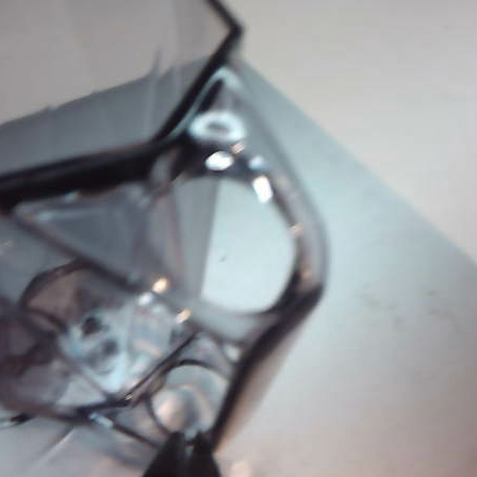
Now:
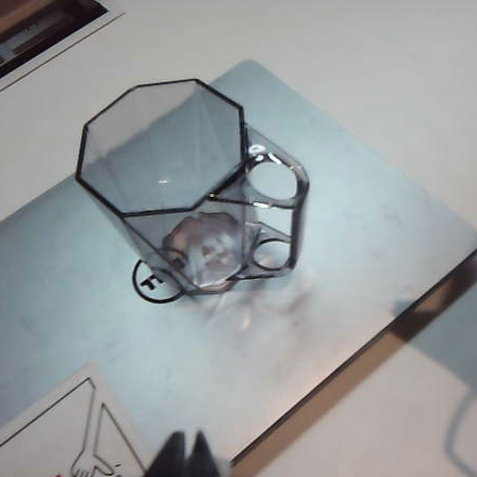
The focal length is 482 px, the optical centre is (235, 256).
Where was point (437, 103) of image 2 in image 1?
[476, 162]
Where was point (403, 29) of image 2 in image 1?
[424, 68]
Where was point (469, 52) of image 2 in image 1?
out of view
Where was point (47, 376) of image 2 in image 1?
out of view
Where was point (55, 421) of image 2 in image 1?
out of view
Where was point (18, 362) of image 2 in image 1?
out of view
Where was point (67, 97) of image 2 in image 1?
out of view
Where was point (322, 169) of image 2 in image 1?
[323, 219]
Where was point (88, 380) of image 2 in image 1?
out of view
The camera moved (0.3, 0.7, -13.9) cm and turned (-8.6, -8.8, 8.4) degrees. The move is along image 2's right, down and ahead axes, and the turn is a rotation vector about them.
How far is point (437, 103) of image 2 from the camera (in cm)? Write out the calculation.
In image 1: (476, 162)
Lens distortion: small
Corrected for the turn = (476, 162) rotated by (8.6, 8.8, -8.4) degrees = (567, 25)
Disparity in x = 567 − 437 = 130 px
Pixels from centre = 567 − 235 = 332 px
Depth = (focal length × move right − pixels from centre × move ahead) ÷ disparity = (482 × 0.3 − 332 × (-13.9)) ÷ 130 = (144.6 − (-4614.8)) ÷ 130 = 4759.4 ÷ 130 = 36.6 cm
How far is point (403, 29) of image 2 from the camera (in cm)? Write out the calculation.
In image 1: (424, 68)
Lens distortion: small
Corrected for the turn = (424, 68) rotated by (8.6, 8.8, -8.4) degrees = (495, -77)
Disparity in y = -77 − 29 = -106 px
Pixels from centre = -77 − 256 = -333 px
Depth = (focal length × move down − pixels from centre × move ahead) ÷ disparity = (482 × 0.7 − (-333) × (-13.9)) ÷ (-106) = (337.4 − 4628.7) ÷ (-106) = -4291.3 ÷ (-106) = 40.5 cm
